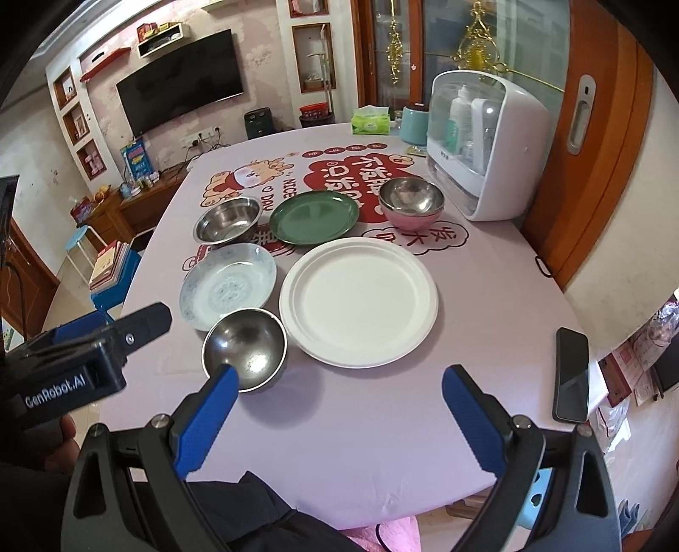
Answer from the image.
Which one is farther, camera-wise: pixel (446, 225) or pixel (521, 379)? pixel (446, 225)
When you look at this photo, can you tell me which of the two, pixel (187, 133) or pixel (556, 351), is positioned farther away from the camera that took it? pixel (187, 133)
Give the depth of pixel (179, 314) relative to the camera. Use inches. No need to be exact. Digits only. 16
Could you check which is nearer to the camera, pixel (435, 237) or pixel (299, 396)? pixel (299, 396)
